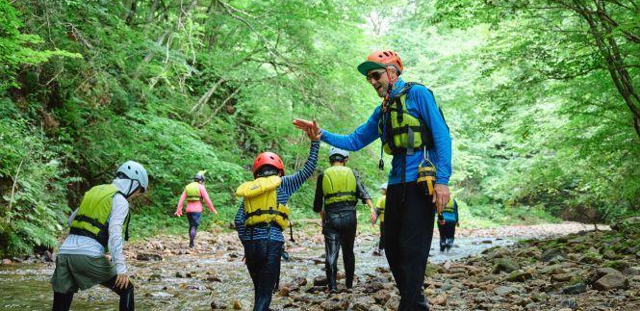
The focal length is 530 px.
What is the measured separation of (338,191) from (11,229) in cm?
674

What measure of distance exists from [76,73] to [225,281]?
30.5ft

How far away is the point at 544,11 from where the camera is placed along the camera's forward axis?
1100 cm

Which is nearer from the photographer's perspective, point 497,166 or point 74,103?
point 74,103

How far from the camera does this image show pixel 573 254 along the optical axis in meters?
8.50

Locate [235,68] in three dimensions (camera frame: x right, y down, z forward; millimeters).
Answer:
(-3089, -3156, 19337)

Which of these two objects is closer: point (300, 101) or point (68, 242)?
point (68, 242)

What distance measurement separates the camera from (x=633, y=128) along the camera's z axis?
1144 centimetres

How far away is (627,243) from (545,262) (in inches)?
52.8

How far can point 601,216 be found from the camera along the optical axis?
34.8 metres

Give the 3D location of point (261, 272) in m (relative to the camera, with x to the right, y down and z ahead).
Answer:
(-0.53, 1.05, 4.78)

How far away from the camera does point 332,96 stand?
17550 millimetres

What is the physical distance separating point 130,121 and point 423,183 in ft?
42.7

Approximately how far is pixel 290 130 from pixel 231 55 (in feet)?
11.6

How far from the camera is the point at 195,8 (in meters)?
18.1

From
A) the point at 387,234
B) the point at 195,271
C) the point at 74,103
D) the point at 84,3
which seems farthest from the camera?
the point at 74,103

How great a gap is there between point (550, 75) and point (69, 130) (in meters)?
12.2

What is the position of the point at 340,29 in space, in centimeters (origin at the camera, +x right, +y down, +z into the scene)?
(68, -427, 1802)

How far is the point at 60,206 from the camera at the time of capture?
1276cm

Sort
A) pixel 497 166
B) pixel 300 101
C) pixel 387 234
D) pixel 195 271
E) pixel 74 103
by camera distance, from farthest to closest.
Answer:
pixel 497 166 → pixel 300 101 → pixel 74 103 → pixel 195 271 → pixel 387 234

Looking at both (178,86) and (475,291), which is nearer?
(475,291)

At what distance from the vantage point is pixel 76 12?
12605 mm

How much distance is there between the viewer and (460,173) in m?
32.6
